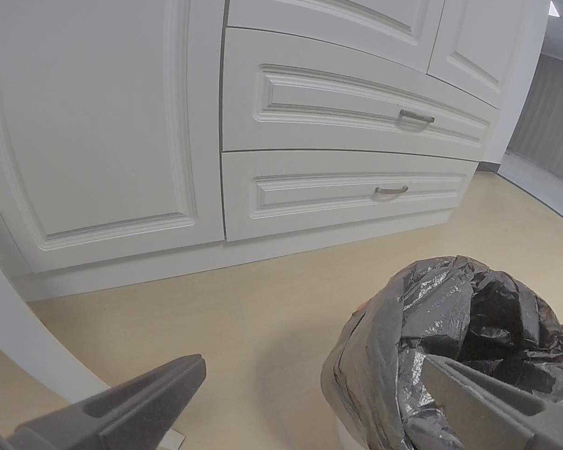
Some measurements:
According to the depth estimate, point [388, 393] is 0.109 m from the camera.
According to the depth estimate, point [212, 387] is 0.316 m from the camera.
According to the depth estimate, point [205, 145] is 0.358 m from the camera.
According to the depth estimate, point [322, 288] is 0.499 m from the camera.
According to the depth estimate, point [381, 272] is 0.551 m from the camera.
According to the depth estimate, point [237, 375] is 0.335 m from the camera.
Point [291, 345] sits 0.386 m from the camera.
